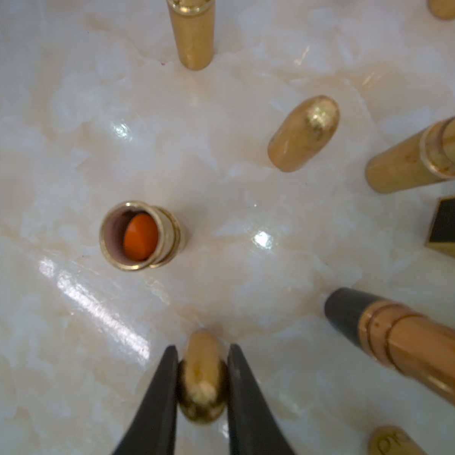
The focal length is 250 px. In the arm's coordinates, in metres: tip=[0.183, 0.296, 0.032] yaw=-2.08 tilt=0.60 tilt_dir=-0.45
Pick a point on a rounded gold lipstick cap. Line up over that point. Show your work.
Rounded gold lipstick cap: pixel (201, 378)
Spot straight below the gripper: (203, 363)
Gap right in the image ≈ 0.000 m
Gap up in the image ≈ 0.004 m
Image right, in the arm's axes = (cos(yaw), sin(yaw)) = (cos(-2.08), sin(-2.08)) = (-0.487, -0.873)
Image up, in the arm's axes = (-sin(yaw), cos(yaw)) = (0.873, -0.487)
Move = gap right × image right + gap up × image up = 0.000 × (-0.487, -0.873) + 0.004 × (0.873, -0.487) = (0.003, -0.002) m
Goal = tip + move = (0.183, 0.296) + (0.003, -0.002) = (0.186, 0.294) m
Length of the move = √(0.003² + (-0.002)²) = 0.004 m
Lined up to begin with (within 0.02 m)? 0.004 < 0.02, so yes
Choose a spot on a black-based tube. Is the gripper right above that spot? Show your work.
Black-based tube: pixel (437, 355)
Spot straight below the gripper: (203, 363)
Gap right in the image ≈ 0.057 m
Gap up in the image ≈ 0.016 m
Image right, in the arm's axes = (cos(yaw), sin(yaw)) = (cos(-2.08), sin(-2.08)) = (-0.487, -0.873)
Image up, in the arm's axes = (-sin(yaw), cos(yaw)) = (0.873, -0.487)
Move = gap right × image right + gap up × image up = 0.057 × (-0.487, -0.873) + 0.016 × (0.873, -0.487) = (-0.014, -0.058) m
Goal = tip + move = (0.183, 0.296) + (-0.014, -0.058) = (0.169, 0.238) m
Length of the move = √((-0.014)² + (-0.058)²) = 0.060 m
Lined up (within 0.02 m)? 0.060 ≥ 0.02, so no
